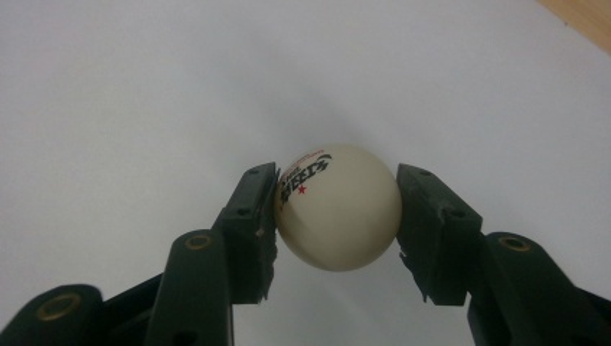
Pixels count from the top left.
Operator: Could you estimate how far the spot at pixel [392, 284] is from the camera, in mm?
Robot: I'd say 197 millimeters.
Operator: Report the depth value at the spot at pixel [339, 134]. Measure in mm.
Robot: I'd estimate 217 millimeters.
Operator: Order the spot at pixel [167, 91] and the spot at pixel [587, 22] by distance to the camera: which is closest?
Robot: The spot at pixel [167, 91] is closest.
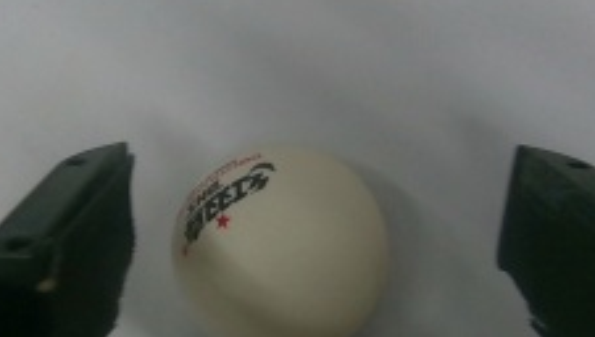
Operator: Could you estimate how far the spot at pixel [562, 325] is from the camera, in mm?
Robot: I'd say 83 millimeters.
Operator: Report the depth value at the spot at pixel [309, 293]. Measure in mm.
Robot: I'd estimate 94 millimeters.
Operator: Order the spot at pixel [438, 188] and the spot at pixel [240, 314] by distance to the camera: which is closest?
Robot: The spot at pixel [240, 314] is closest.
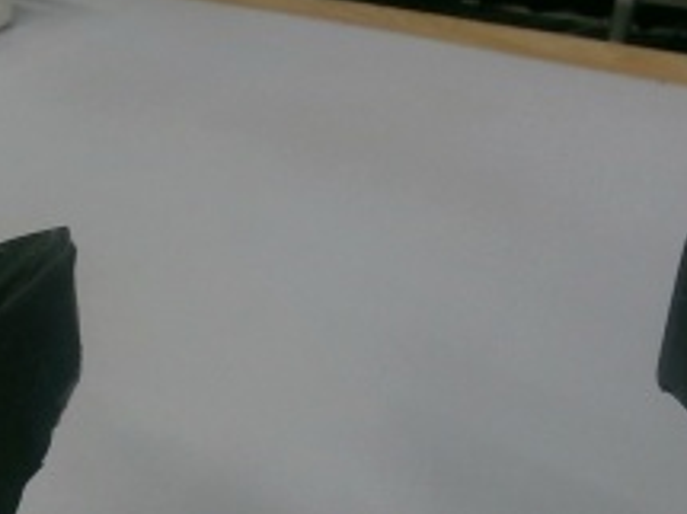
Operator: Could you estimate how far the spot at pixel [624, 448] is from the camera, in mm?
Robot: I'd say 205 millimeters.
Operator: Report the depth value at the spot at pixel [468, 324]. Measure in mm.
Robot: I'd estimate 244 millimeters.
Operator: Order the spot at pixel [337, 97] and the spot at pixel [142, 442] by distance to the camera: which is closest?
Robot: The spot at pixel [142, 442] is closest.
